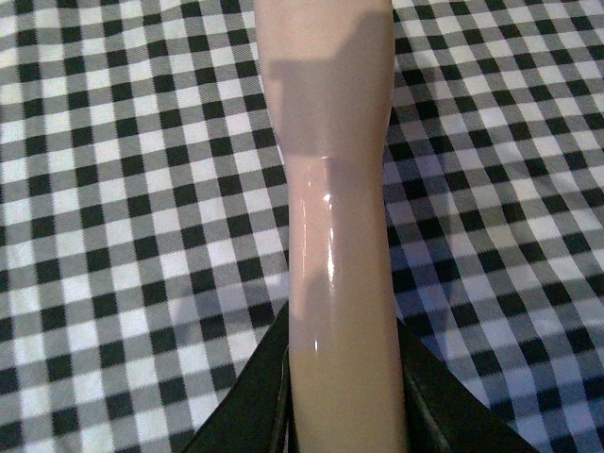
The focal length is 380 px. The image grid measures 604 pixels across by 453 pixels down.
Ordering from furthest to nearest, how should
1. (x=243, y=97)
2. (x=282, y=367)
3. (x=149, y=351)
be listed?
(x=243, y=97), (x=149, y=351), (x=282, y=367)

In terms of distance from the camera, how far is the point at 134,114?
0.166m

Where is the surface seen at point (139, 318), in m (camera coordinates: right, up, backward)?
(-0.062, -0.033, -0.141)

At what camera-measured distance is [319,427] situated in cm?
7.0

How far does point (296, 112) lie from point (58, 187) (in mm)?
120

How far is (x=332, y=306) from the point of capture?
7.5cm

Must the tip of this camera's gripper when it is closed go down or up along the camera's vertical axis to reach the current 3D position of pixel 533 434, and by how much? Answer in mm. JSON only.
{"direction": "down", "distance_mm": 51}

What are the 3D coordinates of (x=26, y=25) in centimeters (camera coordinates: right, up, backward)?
(-13.1, 9.8, -17.8)

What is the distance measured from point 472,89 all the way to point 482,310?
103mm

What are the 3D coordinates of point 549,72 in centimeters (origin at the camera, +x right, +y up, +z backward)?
(12.1, 7.8, -18.1)

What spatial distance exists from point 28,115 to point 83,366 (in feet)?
0.368

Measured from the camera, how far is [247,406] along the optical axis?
0.213 feet

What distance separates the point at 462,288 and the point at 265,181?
0.298 feet

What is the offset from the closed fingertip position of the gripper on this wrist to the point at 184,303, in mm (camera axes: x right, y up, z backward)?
(-53, -5, -44)

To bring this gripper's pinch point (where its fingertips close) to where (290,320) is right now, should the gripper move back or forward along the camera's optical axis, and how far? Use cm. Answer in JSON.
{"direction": "back", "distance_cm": 2.0}

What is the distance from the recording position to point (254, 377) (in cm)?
7.1

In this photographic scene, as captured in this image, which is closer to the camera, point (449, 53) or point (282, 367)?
point (282, 367)

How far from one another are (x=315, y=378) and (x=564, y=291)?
12.8 centimetres

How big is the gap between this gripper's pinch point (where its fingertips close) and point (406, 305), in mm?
56

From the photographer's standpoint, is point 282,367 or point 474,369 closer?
point 282,367

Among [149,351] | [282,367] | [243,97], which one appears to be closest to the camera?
[282,367]

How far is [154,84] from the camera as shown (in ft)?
0.559

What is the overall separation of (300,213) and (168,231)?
0.282 ft

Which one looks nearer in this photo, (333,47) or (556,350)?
(333,47)

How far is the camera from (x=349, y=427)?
6.8 centimetres

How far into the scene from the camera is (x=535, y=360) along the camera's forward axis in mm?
141

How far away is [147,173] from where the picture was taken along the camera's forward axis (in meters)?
0.158
